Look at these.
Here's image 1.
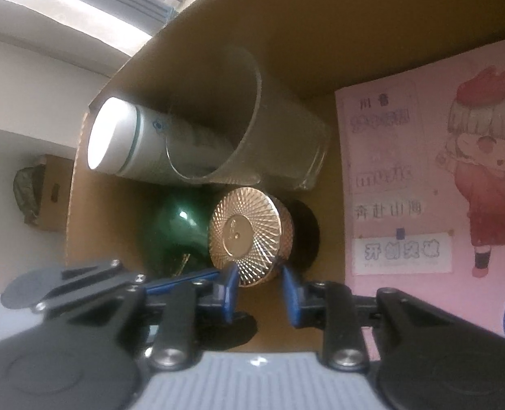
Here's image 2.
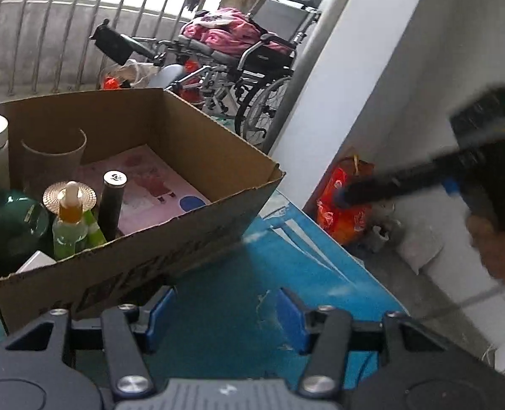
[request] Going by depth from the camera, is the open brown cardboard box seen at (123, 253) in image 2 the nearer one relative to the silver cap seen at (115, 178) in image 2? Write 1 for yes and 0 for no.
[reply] 1
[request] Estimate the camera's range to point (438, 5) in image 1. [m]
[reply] 0.093
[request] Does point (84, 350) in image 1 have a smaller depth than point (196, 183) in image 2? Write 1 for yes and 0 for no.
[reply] 1
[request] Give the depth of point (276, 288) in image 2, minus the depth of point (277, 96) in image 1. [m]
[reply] 0.228
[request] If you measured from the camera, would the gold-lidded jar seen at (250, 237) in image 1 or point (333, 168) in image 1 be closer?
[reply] gold-lidded jar seen at (250, 237) in image 1
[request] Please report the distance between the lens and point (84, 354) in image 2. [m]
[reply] 0.207
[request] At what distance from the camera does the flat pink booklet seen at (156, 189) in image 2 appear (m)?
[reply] 0.397
